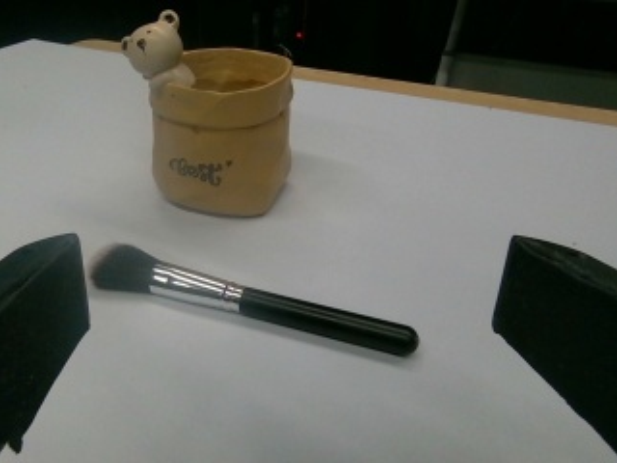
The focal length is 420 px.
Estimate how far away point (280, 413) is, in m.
0.15
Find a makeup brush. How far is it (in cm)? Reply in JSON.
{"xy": [126, 271], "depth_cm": 19.8}
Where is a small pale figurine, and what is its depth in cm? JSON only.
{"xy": [151, 47], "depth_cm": 19.8}
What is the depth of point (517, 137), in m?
0.31
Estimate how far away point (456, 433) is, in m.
0.14
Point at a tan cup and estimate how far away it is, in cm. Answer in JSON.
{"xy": [220, 120], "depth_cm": 20.5}
